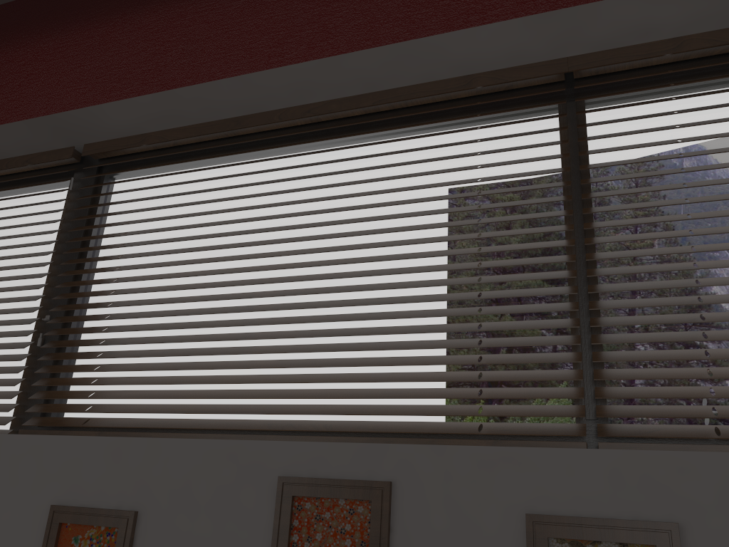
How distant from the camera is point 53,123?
1852mm

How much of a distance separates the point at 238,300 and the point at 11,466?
62 cm

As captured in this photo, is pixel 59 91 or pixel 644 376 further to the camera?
pixel 59 91

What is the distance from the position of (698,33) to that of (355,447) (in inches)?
44.7

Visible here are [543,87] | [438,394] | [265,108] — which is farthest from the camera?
[265,108]

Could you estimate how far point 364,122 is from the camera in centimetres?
167

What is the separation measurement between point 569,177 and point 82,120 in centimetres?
136

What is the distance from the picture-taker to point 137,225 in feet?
6.14

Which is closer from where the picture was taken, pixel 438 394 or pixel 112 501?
pixel 112 501

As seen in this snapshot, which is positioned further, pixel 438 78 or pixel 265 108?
pixel 265 108

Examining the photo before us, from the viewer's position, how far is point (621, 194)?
131 cm

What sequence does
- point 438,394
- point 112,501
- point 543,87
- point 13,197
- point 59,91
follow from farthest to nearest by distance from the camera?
point 13,197 > point 59,91 > point 543,87 > point 438,394 > point 112,501

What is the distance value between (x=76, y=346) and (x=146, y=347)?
18 centimetres

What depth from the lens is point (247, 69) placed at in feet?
5.21

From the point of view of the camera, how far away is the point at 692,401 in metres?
1.20

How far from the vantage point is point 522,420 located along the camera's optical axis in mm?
1295

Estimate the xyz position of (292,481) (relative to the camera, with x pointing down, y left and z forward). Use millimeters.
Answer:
(348, 120, 1056)

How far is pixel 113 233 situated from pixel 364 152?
77 cm

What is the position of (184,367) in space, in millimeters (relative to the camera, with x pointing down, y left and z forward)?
(231, 446, 1559)

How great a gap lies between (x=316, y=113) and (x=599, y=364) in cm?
94

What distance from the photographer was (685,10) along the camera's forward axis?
1.31 metres

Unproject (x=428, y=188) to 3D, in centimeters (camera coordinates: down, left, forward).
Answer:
(-21, -16, 156)

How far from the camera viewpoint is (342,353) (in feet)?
4.90
